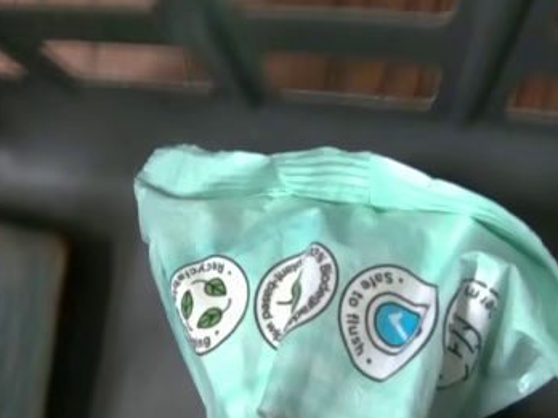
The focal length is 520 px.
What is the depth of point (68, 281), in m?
0.112
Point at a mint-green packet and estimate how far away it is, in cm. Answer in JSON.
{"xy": [376, 314], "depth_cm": 6.6}
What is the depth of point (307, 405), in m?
0.065
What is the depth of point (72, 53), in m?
0.088
